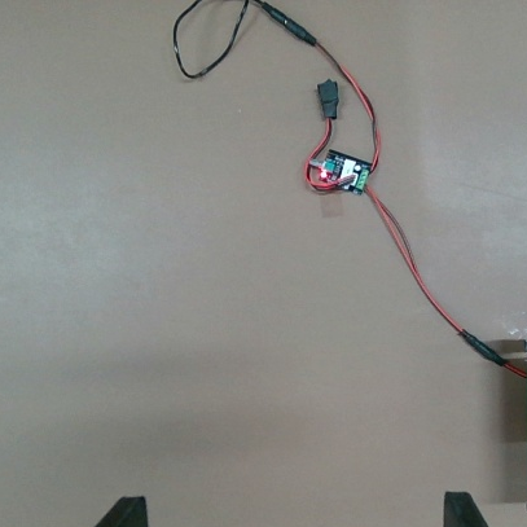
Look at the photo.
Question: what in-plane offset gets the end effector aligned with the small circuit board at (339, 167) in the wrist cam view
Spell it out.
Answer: right: two centimetres; up: nineteen centimetres

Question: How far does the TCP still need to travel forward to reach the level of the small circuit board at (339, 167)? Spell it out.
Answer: thirty-nine centimetres

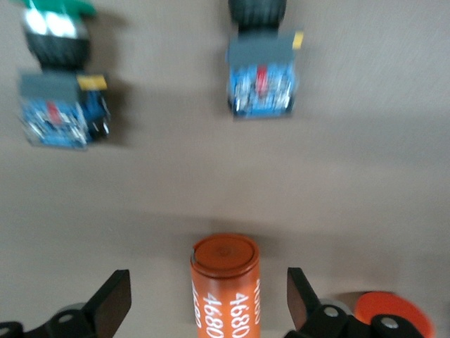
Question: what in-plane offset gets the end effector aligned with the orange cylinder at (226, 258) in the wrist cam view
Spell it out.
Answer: right: one centimetre; up: one centimetre

